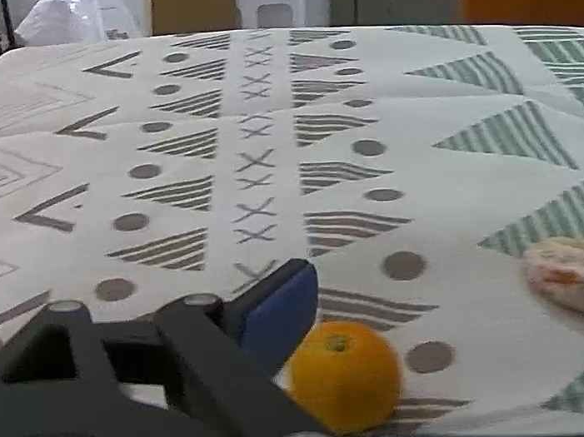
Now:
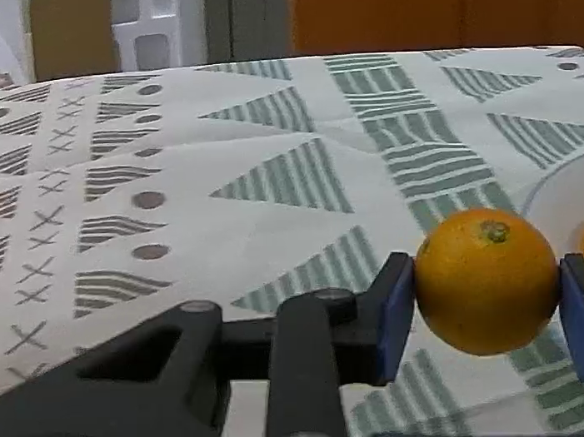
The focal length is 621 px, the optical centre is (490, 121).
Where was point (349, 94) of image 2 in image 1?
[547, 62]
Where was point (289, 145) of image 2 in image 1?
[504, 105]
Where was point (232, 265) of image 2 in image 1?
[470, 209]
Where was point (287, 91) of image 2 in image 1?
[485, 55]
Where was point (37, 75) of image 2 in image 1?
[154, 37]
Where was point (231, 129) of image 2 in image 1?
[440, 86]
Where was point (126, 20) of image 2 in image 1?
out of view
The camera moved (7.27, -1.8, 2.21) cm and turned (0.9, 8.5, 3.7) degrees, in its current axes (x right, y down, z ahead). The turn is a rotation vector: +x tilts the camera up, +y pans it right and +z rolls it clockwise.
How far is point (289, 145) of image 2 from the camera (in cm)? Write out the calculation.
Same point in image 1: (504, 105)
Lens distortion: too large to triangulate
Estimated depth ~ 36.6 cm
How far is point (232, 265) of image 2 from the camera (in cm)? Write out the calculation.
Same point in image 1: (470, 209)
Lens distortion: too large to triangulate
Estimated depth ~ 27.1 cm
